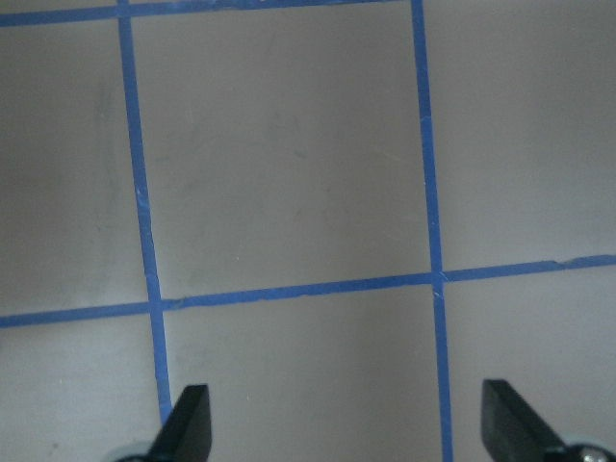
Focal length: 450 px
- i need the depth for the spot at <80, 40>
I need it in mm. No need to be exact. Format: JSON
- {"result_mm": 352}
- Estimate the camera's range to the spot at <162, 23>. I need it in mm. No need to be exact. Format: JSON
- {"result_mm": 356}
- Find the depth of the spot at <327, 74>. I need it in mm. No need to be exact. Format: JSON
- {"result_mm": 369}
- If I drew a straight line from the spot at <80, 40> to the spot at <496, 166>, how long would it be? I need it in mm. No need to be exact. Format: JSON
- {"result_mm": 356}
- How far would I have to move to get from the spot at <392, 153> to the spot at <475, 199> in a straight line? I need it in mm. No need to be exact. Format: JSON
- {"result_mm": 83}
